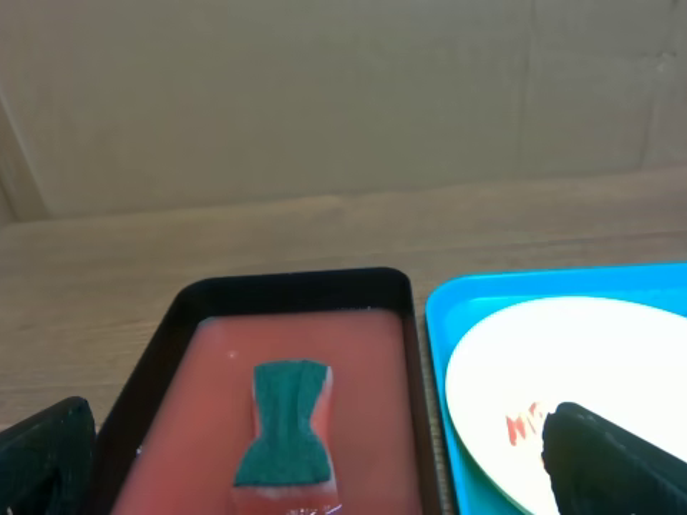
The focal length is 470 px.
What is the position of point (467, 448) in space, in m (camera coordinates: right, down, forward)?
(0.065, 0.101, 0.248)

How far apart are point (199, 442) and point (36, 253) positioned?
0.44 metres

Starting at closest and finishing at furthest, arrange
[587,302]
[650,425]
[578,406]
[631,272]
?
[578,406] → [650,425] → [587,302] → [631,272]

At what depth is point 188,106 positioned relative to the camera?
0.59 m

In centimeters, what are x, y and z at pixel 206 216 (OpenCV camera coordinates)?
(-18.2, -5.4, 61.2)

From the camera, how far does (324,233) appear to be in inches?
20.86

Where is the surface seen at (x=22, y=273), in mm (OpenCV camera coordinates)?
(-380, 20, 527)

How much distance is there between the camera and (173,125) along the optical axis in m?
0.60

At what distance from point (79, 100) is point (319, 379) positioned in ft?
1.74

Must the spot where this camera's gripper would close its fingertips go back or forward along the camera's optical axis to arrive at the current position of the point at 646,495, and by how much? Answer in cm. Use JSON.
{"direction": "back", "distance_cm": 2.5}

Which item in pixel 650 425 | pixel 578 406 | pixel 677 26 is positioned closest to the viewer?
pixel 578 406

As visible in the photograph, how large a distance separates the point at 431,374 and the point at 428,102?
0.37 meters

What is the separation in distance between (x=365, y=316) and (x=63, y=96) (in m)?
0.51

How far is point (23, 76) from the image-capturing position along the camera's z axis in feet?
1.91

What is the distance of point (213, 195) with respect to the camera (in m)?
0.64

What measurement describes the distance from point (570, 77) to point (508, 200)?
15.8 cm

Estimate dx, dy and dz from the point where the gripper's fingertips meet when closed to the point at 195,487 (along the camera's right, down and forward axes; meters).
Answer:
(-0.080, 0.098, 0.166)

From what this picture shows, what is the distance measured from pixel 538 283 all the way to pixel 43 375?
0.41 metres

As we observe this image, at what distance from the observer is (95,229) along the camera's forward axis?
2.026 feet

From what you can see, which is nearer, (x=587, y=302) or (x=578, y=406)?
(x=578, y=406)

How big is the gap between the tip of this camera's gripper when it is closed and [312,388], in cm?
19.8

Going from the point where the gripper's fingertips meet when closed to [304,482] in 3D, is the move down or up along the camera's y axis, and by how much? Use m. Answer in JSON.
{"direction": "down", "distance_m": 0.080}

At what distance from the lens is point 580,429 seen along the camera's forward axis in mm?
86

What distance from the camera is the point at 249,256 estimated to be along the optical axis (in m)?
0.50

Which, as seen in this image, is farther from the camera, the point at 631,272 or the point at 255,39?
the point at 255,39

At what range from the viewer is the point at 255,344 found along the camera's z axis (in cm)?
36.3

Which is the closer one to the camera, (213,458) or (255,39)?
(213,458)
